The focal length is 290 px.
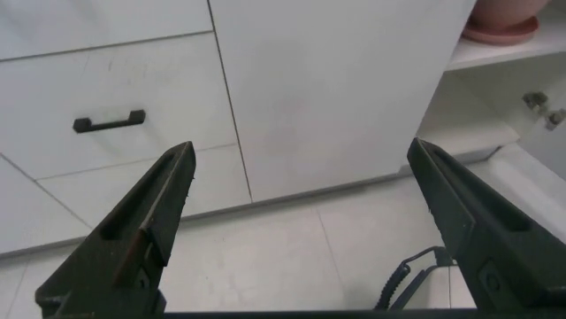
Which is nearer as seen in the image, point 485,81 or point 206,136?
point 206,136

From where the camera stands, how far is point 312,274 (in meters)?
0.718

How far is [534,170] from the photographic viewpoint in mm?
904

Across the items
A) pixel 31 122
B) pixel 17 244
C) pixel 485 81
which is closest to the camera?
pixel 31 122

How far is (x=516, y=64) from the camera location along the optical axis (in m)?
0.784

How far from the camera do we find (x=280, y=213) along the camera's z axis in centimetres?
82.5

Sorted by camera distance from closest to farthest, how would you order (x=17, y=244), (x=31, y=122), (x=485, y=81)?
(x=31, y=122), (x=17, y=244), (x=485, y=81)

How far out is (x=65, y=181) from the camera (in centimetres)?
53.7

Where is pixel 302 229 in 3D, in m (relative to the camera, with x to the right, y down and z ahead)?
(0.059, 0.182, 0.794)

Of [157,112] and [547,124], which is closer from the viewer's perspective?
[157,112]

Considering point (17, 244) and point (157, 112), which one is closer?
point (157, 112)

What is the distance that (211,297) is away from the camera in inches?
27.25

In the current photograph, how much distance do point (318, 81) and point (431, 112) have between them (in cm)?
56.1

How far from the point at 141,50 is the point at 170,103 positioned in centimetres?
9.1

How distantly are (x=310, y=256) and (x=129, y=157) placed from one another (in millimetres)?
484

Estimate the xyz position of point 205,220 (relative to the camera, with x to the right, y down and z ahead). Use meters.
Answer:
(-0.213, 0.164, 0.822)

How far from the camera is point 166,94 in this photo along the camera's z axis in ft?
1.441

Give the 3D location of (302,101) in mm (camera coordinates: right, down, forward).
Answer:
(38, -105, 507)

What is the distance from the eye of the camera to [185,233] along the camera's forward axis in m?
0.797

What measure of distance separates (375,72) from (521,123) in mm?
599

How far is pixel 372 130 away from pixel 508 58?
0.983ft

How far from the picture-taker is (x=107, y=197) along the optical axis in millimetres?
595

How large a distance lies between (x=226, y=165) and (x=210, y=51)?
9.77 inches
